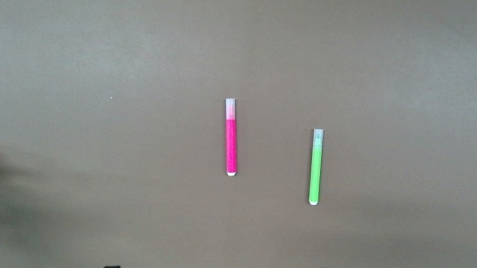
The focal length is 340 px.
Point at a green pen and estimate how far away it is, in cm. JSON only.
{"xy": [317, 134], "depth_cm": 57.9}
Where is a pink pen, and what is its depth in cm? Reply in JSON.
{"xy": [230, 102], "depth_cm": 57.7}
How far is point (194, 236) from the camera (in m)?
0.615
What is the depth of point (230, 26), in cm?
56.4
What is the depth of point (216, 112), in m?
0.584
